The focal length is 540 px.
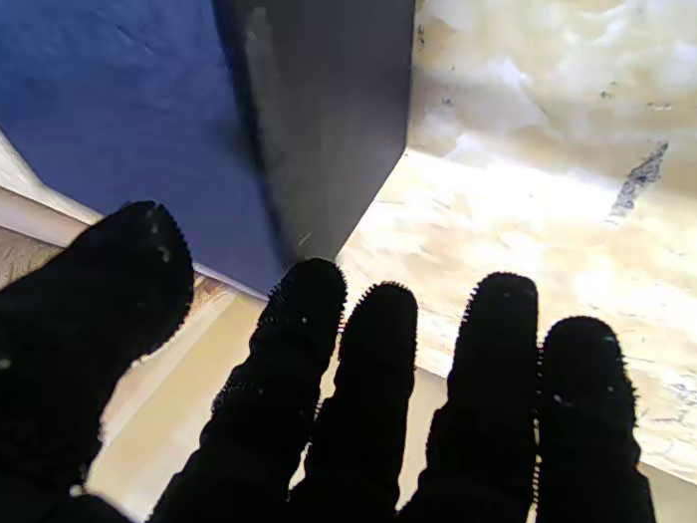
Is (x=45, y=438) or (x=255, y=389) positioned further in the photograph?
(x=255, y=389)

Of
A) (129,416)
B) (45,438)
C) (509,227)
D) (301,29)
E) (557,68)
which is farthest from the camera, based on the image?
(129,416)

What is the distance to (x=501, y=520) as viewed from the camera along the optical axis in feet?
0.35

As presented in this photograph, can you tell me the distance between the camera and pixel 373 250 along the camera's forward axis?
0.994ft

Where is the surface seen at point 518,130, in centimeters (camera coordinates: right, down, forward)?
(5.6, -4.3, 19.1)

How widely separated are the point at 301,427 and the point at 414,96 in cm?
12.9

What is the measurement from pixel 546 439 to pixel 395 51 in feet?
0.39

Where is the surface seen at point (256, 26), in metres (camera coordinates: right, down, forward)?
(-0.018, -0.045, 0.106)

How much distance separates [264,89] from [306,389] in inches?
2.67

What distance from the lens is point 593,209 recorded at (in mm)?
203

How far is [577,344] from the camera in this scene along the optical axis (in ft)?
0.44

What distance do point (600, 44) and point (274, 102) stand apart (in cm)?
9.2

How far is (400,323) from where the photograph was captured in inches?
5.58

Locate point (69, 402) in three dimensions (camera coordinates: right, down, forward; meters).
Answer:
(-0.034, 0.017, 0.062)

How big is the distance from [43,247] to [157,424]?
24.4 cm

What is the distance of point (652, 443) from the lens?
320mm

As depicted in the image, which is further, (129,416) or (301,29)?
(129,416)

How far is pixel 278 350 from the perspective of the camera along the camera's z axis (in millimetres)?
132

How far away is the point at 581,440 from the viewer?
123mm

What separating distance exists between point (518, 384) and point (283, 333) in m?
0.06

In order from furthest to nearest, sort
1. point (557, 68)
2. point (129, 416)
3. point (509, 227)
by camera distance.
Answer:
point (129, 416) > point (509, 227) > point (557, 68)

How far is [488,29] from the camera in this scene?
6.59 inches

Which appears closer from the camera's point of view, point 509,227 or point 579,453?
point 579,453
